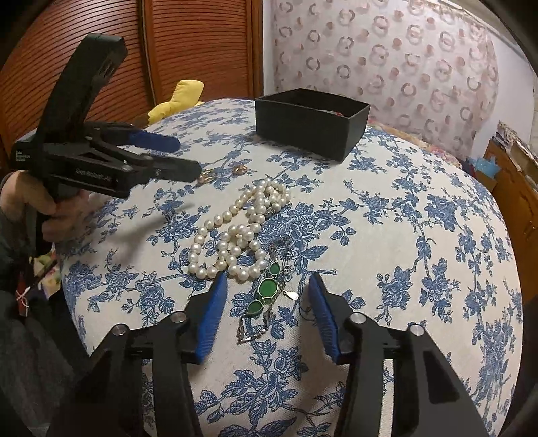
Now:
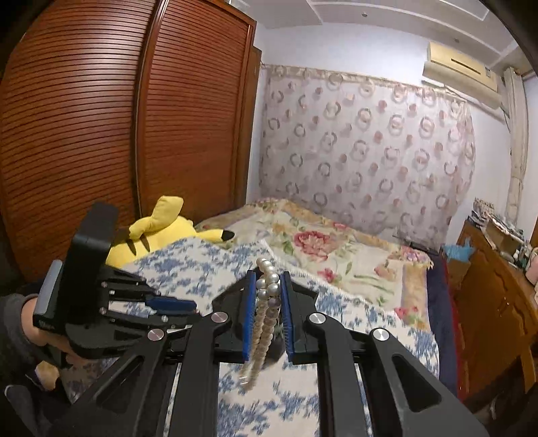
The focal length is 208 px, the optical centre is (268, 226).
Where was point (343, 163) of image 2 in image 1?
[363, 66]
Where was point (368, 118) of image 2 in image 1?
[385, 25]
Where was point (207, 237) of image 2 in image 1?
hidden
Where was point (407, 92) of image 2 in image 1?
[423, 7]
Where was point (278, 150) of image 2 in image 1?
[293, 55]
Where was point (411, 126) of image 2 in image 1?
[430, 37]
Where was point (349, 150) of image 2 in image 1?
[368, 54]
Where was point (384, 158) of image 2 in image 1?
[404, 64]
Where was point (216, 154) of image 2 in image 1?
[230, 54]
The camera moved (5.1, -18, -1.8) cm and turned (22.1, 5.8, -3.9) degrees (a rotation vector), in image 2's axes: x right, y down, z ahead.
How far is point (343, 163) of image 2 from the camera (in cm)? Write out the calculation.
Match in image 1: (363, 66)
Lens distortion: too large to triangulate
Depth ≈ 188.9 cm
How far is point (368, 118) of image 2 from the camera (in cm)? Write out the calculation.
Match in image 1: (385, 25)
Lens distortion: too large to triangulate
Depth ≈ 160.8 cm
